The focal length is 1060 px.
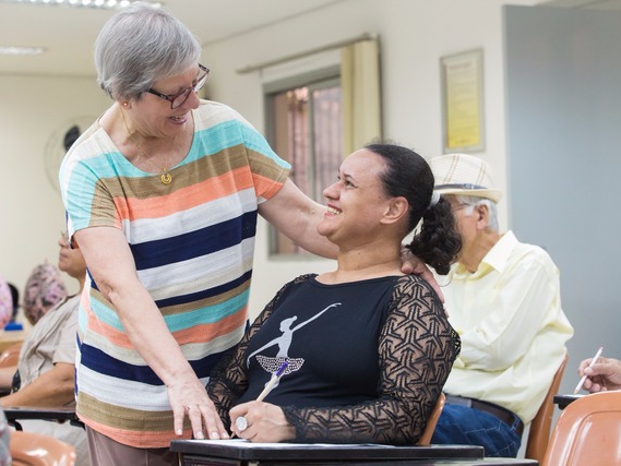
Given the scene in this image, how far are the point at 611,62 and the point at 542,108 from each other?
1.57ft

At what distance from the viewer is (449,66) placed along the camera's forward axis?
6.11m

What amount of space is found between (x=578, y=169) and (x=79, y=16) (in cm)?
379

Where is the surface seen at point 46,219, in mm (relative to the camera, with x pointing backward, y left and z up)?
(-9842, 2454, 122)

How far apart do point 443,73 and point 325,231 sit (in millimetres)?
4127

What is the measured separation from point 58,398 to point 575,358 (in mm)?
2836

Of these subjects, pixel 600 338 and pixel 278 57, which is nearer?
pixel 600 338

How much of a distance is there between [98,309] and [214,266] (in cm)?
25

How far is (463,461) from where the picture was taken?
1.80m

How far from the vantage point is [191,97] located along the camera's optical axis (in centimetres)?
201

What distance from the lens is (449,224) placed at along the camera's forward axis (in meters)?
2.21

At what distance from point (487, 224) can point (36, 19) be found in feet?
16.4

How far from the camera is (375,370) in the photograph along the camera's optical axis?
6.59ft

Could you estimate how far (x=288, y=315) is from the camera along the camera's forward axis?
7.21 feet

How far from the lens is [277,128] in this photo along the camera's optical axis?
8107mm

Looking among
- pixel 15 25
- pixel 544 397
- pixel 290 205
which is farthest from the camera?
pixel 15 25

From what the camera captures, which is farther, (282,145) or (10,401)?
(282,145)

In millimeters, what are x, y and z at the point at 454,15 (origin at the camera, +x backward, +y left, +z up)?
(-6082, -823, 1241)

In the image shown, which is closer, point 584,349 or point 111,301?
point 111,301

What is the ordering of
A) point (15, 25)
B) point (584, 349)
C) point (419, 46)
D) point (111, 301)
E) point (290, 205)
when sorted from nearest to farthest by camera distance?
point (111, 301) < point (290, 205) < point (584, 349) < point (419, 46) < point (15, 25)

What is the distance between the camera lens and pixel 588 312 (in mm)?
5309

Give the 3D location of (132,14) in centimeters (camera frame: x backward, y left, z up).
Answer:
(-197, 33, 41)

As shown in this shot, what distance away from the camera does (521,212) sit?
5269 mm
